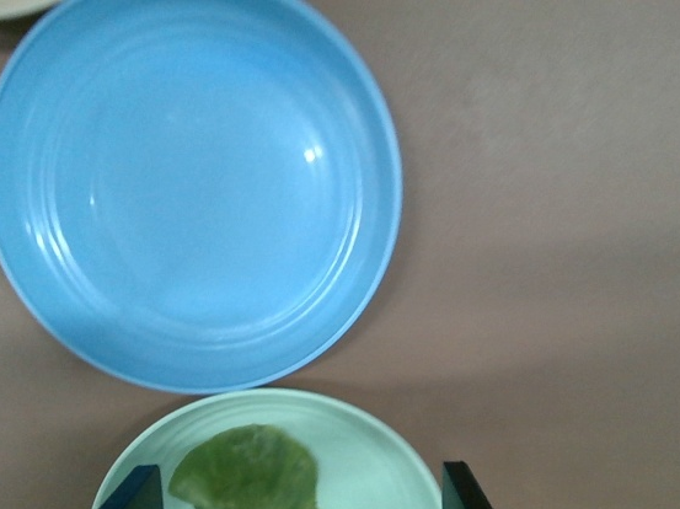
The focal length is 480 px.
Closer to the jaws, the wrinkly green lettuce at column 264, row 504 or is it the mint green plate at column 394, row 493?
the wrinkly green lettuce
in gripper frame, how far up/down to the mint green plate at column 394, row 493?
down by 64 mm
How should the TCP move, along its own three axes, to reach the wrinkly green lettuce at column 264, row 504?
left by 25 mm / down by 56 mm / forward by 74 mm
